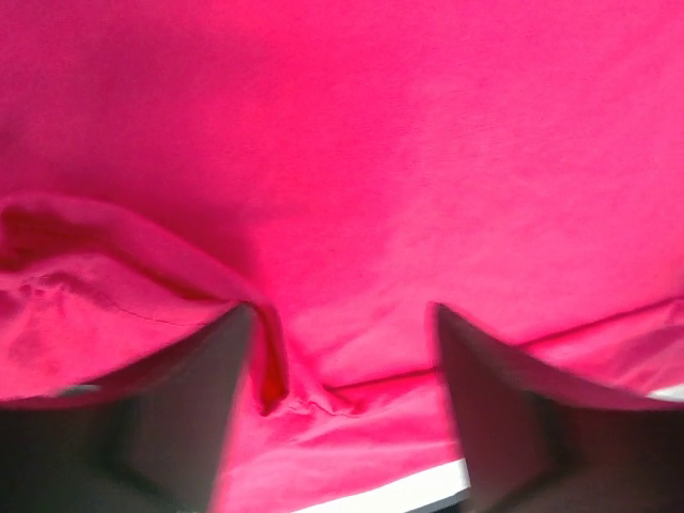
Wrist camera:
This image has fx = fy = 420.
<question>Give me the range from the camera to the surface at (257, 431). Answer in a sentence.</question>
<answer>The surface at (257, 431) sits 21.3 cm from the camera.</answer>
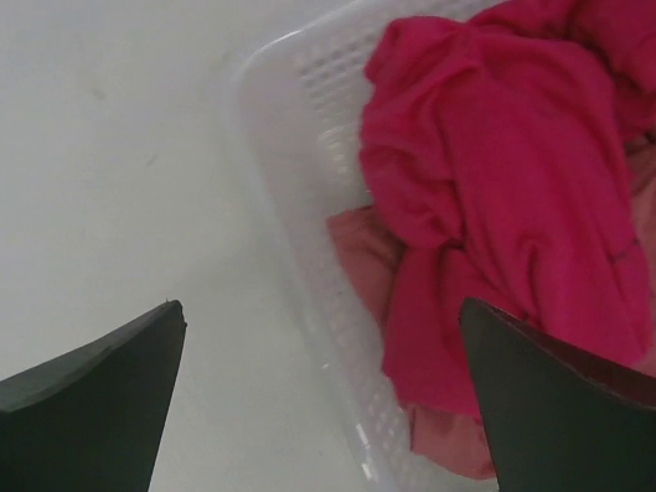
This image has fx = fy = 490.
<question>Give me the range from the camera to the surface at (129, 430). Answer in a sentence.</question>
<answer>The surface at (129, 430) sits 10.7 cm from the camera.</answer>
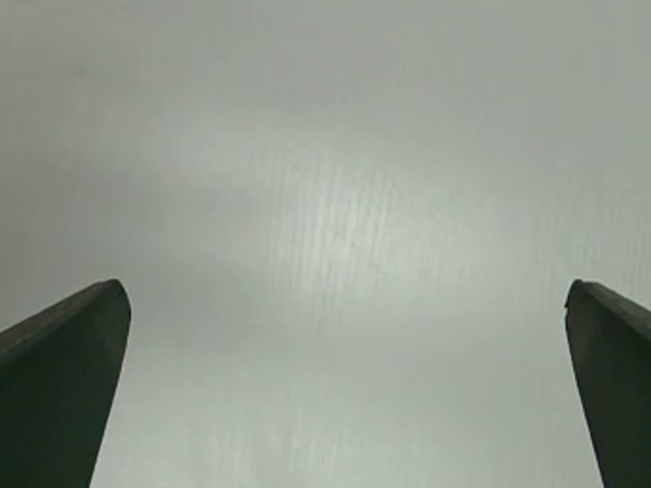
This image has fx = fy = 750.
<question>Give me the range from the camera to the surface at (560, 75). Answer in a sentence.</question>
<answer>The surface at (560, 75) sits 36.0 cm from the camera.</answer>
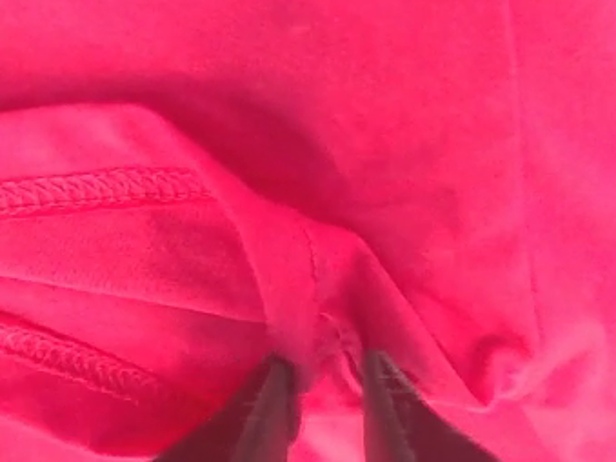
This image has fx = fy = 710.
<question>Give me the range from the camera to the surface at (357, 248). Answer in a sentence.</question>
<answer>The surface at (357, 248) sits 14.5 cm from the camera.</answer>
